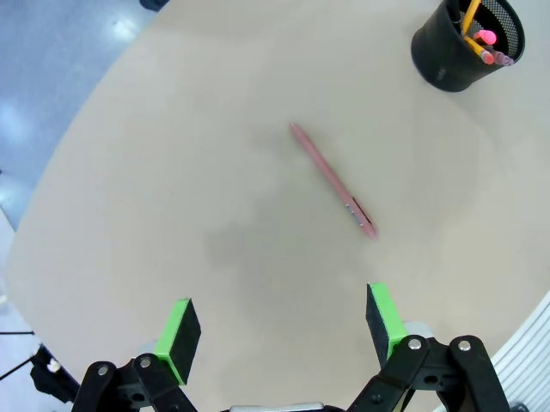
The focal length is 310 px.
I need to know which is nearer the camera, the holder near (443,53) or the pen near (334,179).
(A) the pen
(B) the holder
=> B
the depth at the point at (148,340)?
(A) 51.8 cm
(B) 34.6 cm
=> B
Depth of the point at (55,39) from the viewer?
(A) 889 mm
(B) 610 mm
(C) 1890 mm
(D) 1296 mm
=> D
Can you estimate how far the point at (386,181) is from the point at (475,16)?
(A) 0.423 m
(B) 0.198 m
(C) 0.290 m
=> B
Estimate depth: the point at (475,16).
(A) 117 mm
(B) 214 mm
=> B
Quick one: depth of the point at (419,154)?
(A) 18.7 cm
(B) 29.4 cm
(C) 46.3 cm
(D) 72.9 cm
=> B
